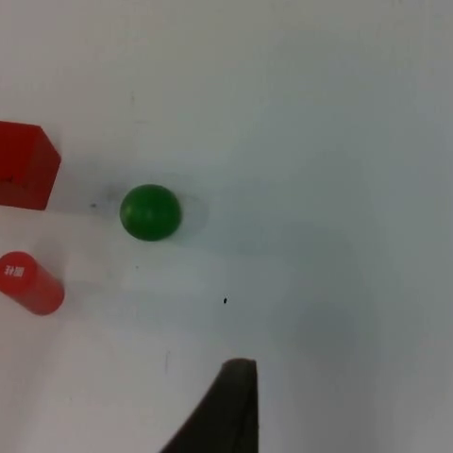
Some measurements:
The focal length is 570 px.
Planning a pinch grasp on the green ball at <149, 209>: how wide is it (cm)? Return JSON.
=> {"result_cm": 4.4}
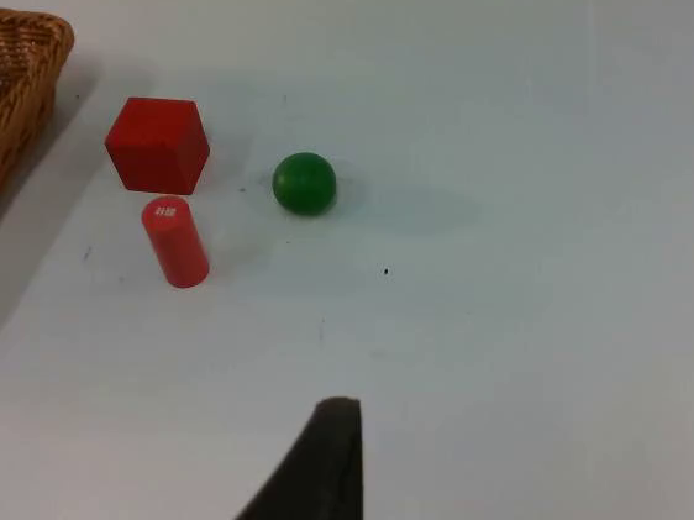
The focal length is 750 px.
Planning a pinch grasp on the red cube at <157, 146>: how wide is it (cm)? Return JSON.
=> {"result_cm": 7.4}
